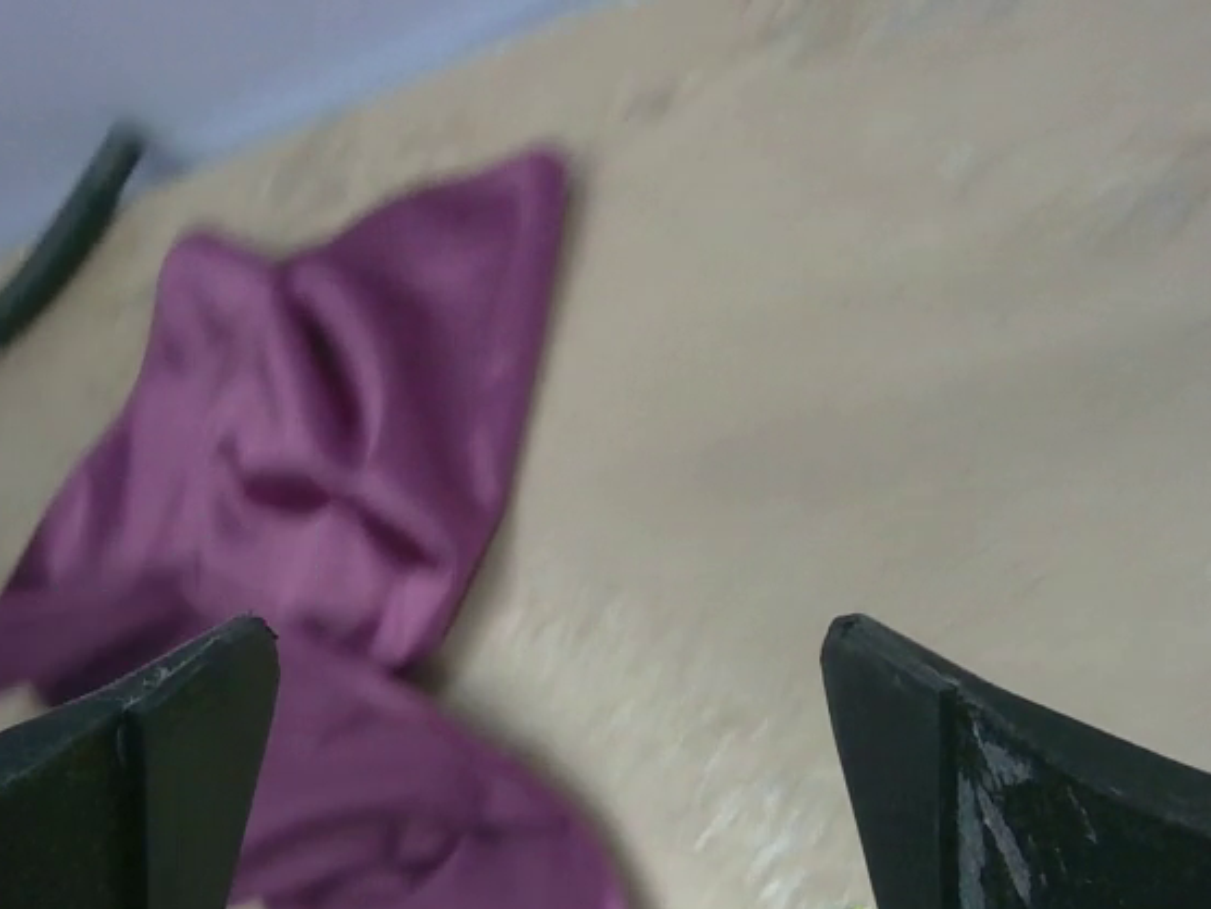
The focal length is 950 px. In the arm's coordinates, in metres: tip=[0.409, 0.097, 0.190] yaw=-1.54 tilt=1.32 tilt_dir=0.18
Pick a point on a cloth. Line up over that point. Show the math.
Cloth: pixel (288, 488)
Spot straight below the gripper: (827, 774)
Gap right in the picture ≈ -0.211 m
Gap up in the picture ≈ 0.132 m
Picture right, in the arm's axes = (cos(yaw), sin(yaw)) = (cos(-1.54), sin(-1.54)) = (0.031, -1.000)
Picture up, in the arm's axes = (-sin(yaw), cos(yaw)) = (1.000, 0.031)
Move = gap right × picture right + gap up × picture up = -0.211 × (0.031, -1.000) + 0.132 × (1.000, 0.031) = (0.125, 0.215) m
New position = tip + move = (0.409, 0.097) + (0.125, 0.215) = (0.534, 0.312) m
Length of the move = √(0.125² + 0.215²) = 0.249 m
Lined up before the move (within 0.02 m)? 0.249 ≥ 0.02, so no
